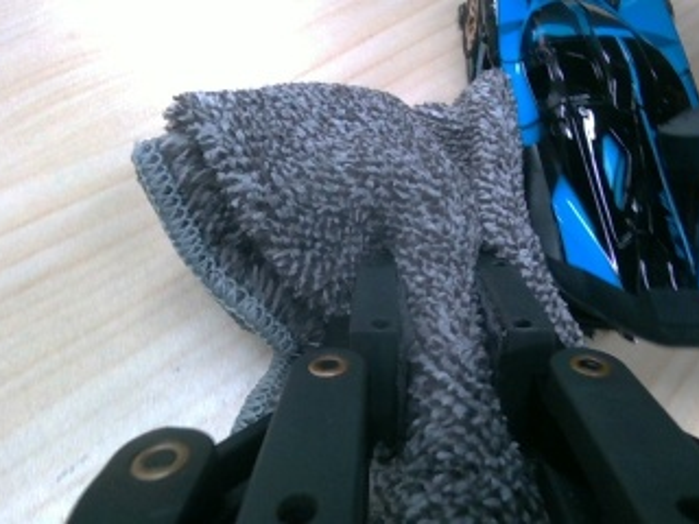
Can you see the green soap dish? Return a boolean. false
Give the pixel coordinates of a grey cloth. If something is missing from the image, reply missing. x=361, y=186
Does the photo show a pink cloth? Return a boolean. false
